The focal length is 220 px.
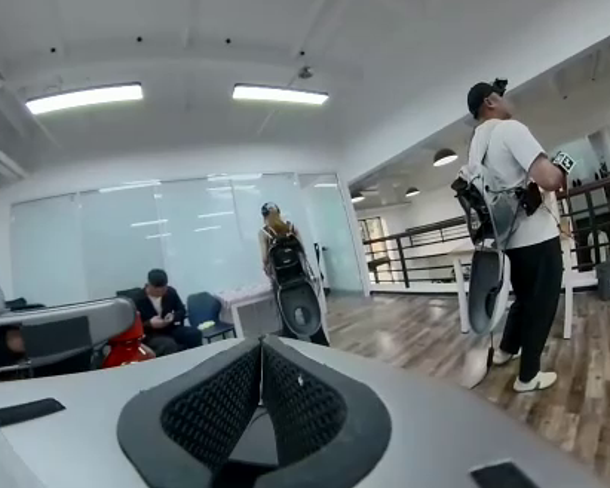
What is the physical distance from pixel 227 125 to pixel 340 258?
3.029m

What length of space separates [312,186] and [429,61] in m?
2.623

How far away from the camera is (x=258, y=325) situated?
2.924 metres

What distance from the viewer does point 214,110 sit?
302.5cm

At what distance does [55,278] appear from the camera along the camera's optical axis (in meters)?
1.726

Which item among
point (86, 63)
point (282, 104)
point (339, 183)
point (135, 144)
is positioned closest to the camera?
point (86, 63)

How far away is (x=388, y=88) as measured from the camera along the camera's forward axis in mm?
2939

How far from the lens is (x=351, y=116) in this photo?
3.700 m

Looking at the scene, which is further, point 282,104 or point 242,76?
point 282,104

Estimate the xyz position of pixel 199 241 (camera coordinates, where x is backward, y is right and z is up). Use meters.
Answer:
(-2.746, -1.384, 0.029)

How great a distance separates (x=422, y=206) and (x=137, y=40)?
22.528 ft

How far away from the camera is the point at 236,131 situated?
3.200 m

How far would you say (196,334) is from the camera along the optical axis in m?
1.796

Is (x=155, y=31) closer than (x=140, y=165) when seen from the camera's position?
Yes

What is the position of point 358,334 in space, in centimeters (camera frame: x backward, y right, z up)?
(-244.9, 61.0, -100.3)

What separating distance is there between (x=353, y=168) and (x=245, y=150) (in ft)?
6.401

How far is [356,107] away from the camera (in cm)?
353.4

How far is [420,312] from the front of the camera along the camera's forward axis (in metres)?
2.634

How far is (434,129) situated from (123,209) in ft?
13.738

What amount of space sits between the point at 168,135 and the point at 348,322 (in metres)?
3.648

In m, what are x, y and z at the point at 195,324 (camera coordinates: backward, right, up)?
(-2.230, -1.188, -0.915)

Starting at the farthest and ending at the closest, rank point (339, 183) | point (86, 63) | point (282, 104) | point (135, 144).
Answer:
point (339, 183) → point (282, 104) → point (135, 144) → point (86, 63)
